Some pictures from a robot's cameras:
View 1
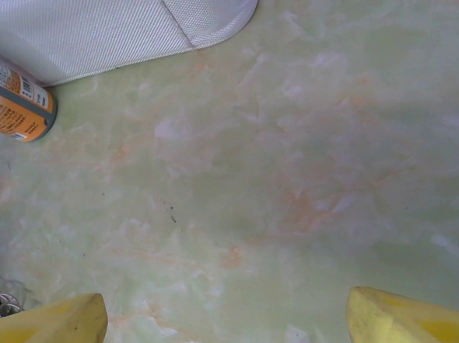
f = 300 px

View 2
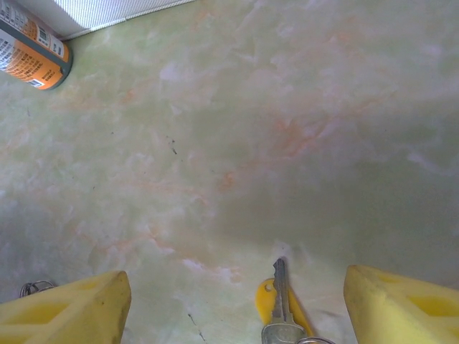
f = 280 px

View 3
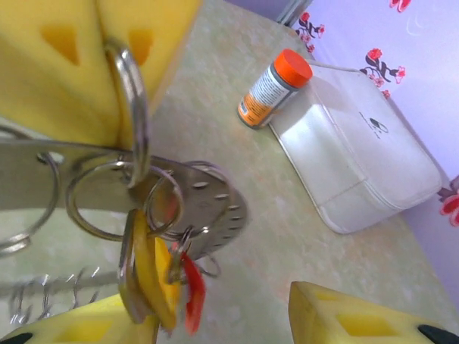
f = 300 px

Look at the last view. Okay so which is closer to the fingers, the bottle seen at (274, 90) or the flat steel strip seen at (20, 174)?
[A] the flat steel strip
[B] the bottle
[A]
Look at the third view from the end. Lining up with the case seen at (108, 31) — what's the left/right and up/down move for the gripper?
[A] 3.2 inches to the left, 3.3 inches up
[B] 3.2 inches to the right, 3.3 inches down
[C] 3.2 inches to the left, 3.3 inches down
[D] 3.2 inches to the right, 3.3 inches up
[A]
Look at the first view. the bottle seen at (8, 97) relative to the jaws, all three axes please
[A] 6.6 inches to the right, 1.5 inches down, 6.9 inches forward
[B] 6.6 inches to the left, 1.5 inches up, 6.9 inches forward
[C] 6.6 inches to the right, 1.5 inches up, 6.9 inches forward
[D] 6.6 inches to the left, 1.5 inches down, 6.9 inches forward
[B]
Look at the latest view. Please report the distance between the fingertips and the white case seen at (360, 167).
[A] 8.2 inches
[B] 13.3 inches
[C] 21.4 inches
[B]
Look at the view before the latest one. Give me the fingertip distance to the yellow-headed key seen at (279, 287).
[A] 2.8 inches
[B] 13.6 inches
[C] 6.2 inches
[A]
